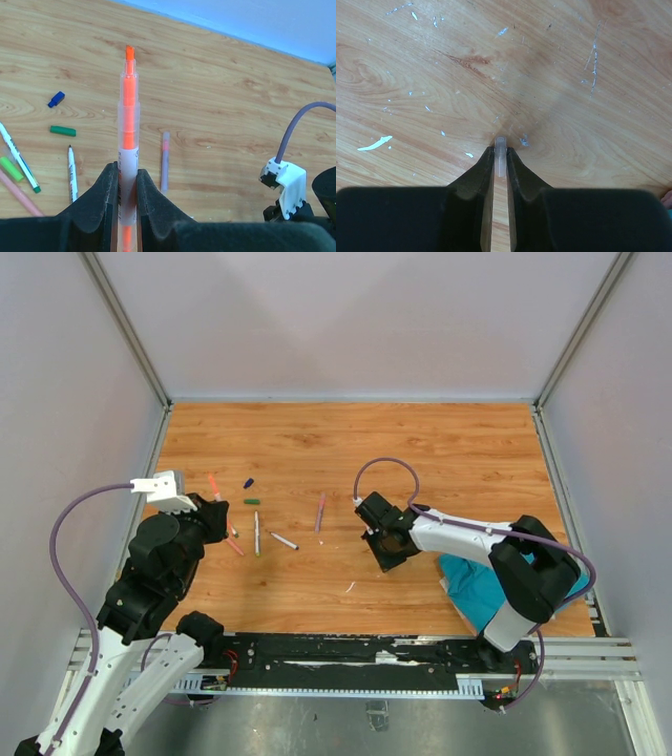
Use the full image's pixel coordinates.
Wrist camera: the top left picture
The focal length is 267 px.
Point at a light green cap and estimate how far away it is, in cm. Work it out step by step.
Pixel: (11, 168)
Opposite edges: (0, 157), (20, 180)
Apparent span = √((20 - 0)² + (180 - 157)²) = 30 px
Real span ≈ 4.5 cm
Depth = focal length × real span / apparent span = 267 × 4.5 / 30 = 40.0 cm
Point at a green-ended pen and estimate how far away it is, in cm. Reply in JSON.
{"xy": [16, 155], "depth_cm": 39.0}
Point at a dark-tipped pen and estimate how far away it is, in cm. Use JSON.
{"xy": [71, 172], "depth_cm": 40.8}
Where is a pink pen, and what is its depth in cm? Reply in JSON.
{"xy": [13, 187], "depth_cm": 37.0}
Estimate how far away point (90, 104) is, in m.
0.483
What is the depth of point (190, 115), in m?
0.554
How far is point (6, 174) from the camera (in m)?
0.378
